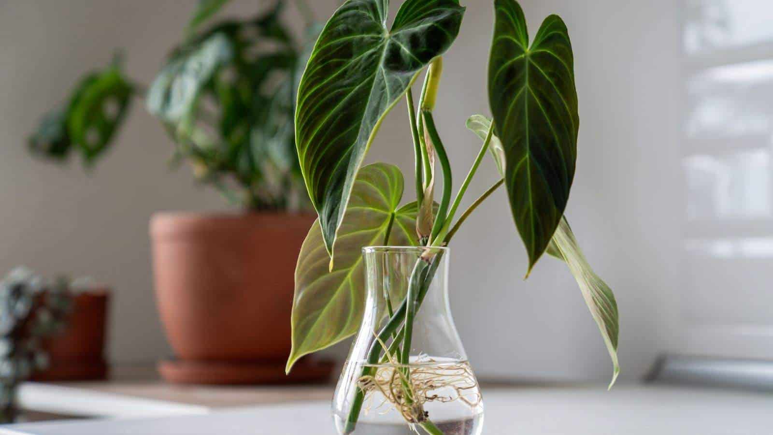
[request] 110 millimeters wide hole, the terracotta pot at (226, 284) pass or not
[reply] No.
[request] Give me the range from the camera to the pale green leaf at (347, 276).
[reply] ~855 millimeters.
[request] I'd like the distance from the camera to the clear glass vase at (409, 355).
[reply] ~770 millimeters.
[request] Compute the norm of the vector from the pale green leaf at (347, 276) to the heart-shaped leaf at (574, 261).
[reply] ~158 millimeters.
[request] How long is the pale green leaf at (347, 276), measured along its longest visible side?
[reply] ~144 millimeters.
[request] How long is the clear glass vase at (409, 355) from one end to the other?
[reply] ~108 millimeters.
